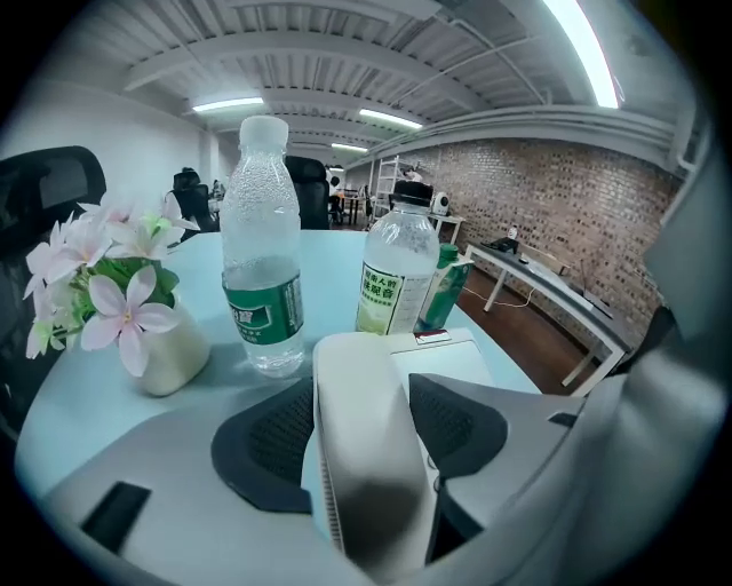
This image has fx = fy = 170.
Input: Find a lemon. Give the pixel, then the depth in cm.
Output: There isn't a lemon in this view.
Input: depth of the shorter bottle located at (394,286)
(Unit: cm) Tell me briefly.
Output: 13.0 centimetres.
